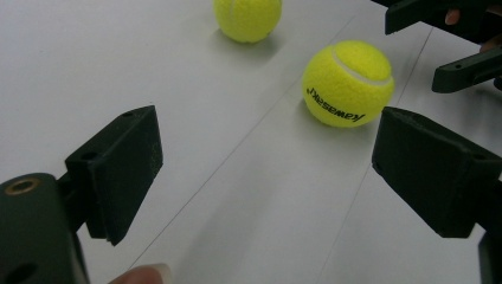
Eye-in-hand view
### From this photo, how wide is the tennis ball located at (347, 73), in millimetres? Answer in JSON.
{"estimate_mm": 61}

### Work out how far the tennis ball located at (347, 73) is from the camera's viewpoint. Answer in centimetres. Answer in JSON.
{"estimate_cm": 17.4}

